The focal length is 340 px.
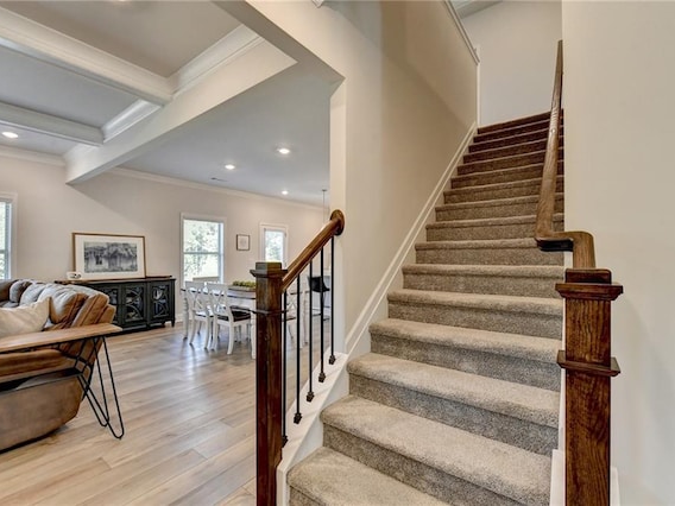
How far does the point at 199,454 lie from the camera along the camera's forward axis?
199 cm

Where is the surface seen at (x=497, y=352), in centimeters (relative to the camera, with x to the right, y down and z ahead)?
(78, 49, 170)

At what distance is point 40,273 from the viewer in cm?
445

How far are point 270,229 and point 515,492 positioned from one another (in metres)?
7.19

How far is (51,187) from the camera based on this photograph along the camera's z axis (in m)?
4.56

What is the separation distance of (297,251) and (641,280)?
7738mm

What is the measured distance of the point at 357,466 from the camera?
1.55 metres

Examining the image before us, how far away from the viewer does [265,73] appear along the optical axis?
205 cm

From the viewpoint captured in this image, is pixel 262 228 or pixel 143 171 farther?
pixel 262 228

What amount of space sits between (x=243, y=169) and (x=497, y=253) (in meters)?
4.14

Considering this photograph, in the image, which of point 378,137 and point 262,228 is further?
point 262,228

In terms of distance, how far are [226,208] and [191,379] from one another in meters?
4.38

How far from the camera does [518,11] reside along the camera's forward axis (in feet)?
17.2

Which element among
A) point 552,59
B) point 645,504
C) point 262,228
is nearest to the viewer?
point 645,504

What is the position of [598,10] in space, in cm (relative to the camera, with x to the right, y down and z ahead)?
(106, -99, 143)

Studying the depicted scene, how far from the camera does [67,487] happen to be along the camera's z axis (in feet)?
5.52

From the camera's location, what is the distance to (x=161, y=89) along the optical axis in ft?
8.96

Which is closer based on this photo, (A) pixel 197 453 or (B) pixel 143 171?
(A) pixel 197 453

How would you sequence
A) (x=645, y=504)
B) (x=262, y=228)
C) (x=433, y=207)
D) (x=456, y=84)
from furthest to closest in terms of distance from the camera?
(x=262, y=228), (x=456, y=84), (x=433, y=207), (x=645, y=504)

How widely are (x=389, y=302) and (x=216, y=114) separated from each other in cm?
190

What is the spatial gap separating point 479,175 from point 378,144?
4.99 feet

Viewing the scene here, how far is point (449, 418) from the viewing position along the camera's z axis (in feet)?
5.22

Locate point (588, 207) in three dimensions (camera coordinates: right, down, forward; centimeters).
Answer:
(98, -18, 137)
